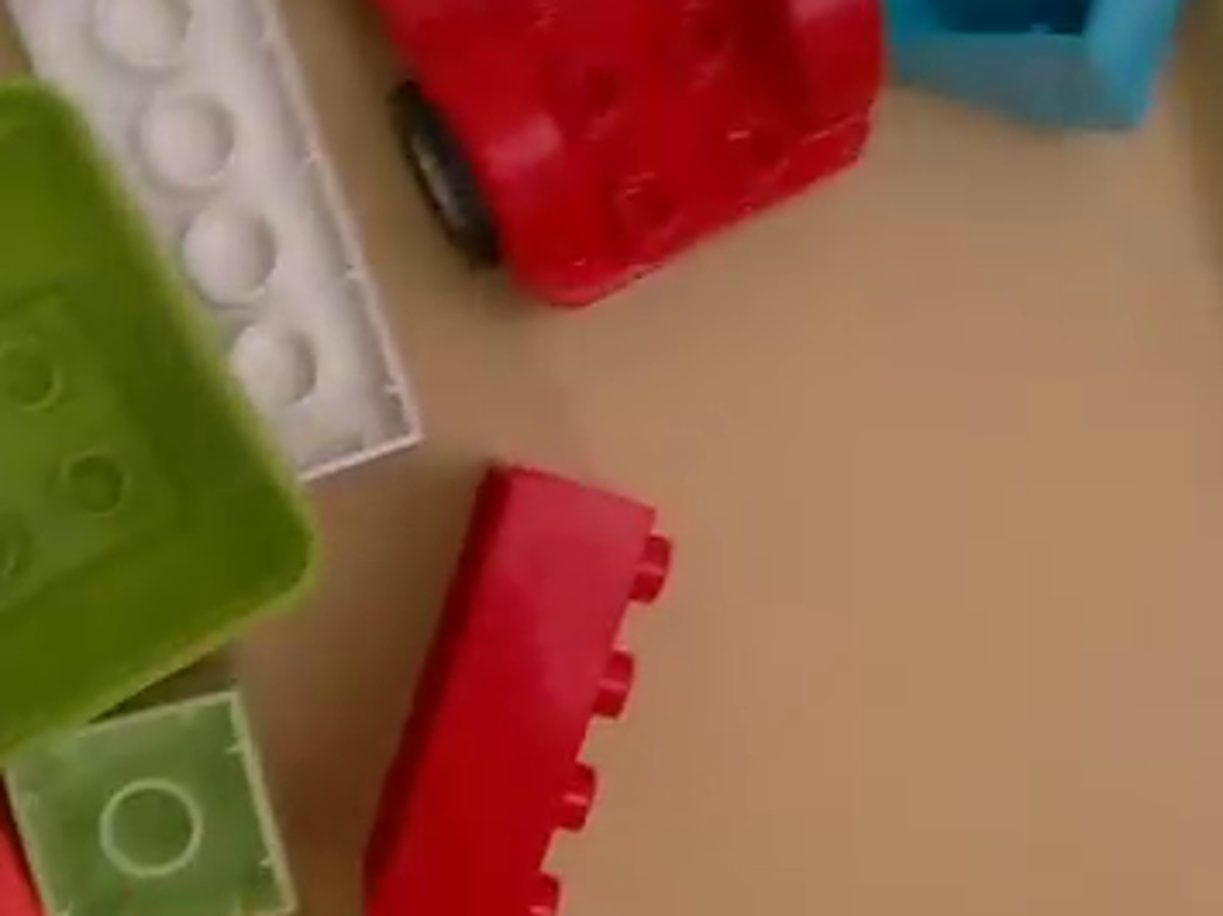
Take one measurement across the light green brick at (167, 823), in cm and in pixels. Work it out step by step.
Real size ≈ 3.2 cm
Opposite edges: (34, 860), (266, 797)
Size in the image = sqrt((266 - 34)^2 + (860 - 797)^2) = 240 px
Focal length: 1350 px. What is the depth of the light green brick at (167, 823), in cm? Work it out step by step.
Distance = focal length * real size / size in the image = 1350 * 3.2 / 240 = 18.0 cm
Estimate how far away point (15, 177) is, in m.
0.155
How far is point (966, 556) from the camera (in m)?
0.212
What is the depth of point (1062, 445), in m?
0.211
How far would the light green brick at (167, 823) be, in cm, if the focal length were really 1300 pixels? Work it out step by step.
Distance = focal length * real size / size in the image = 1300 * 3.2 / 240 = 17.3 cm
